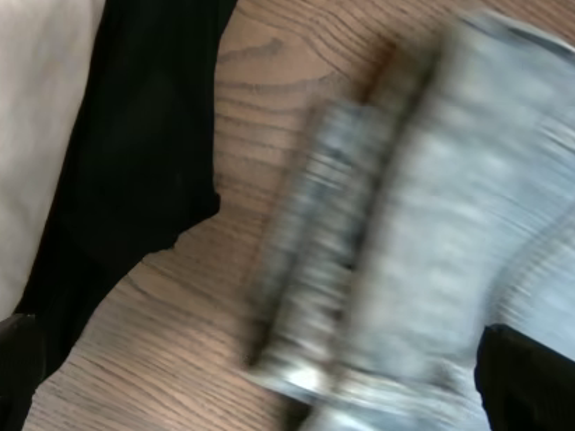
| claw alignment to the denim near (294, 363) | 0.6 inches to the right and 4.3 inches down |
| end effector lateral offset to the black garment near (136, 191) | 2.1 inches to the left |
| approach-axis distance from fingertips to the black garment near (136, 191) | 3.9 inches |
